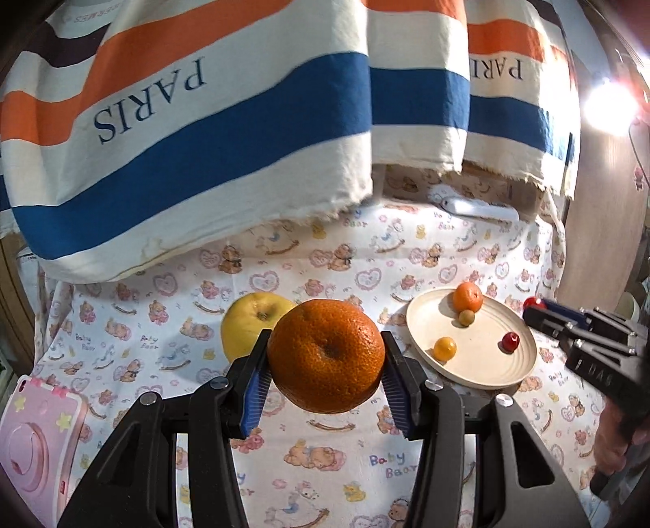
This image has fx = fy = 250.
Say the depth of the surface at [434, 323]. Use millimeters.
311 millimeters
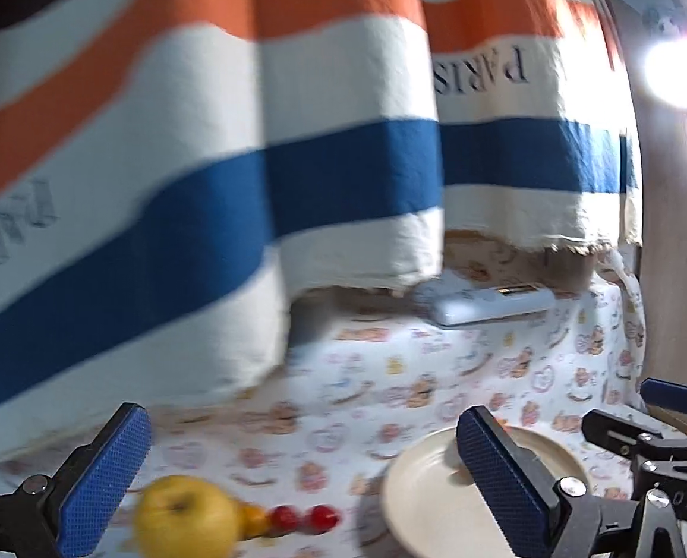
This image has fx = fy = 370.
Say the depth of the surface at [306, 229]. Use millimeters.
249 millimeters
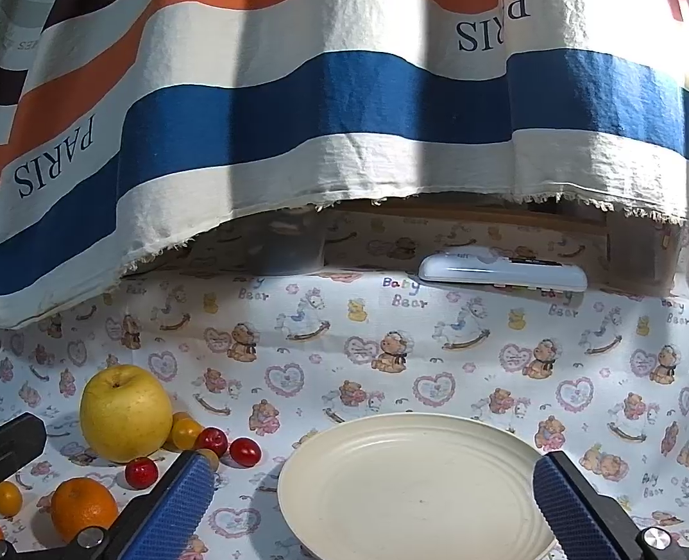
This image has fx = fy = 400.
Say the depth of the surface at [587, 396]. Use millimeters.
292 millimeters
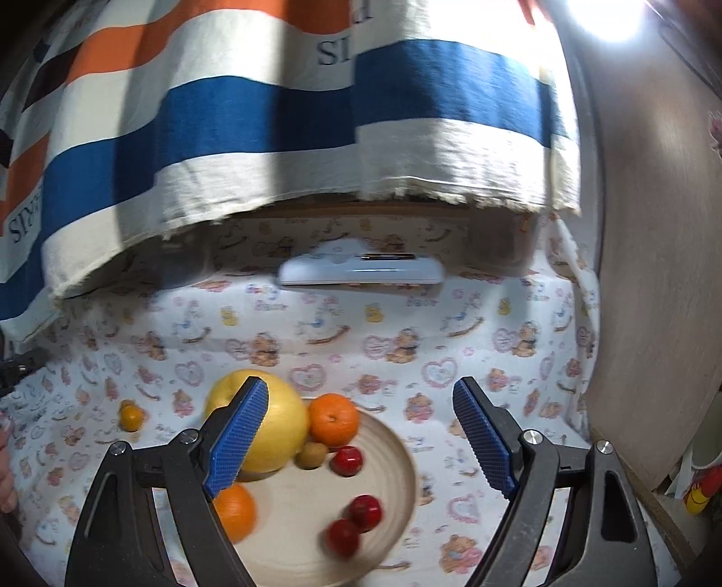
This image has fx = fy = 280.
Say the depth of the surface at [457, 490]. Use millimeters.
179 millimeters
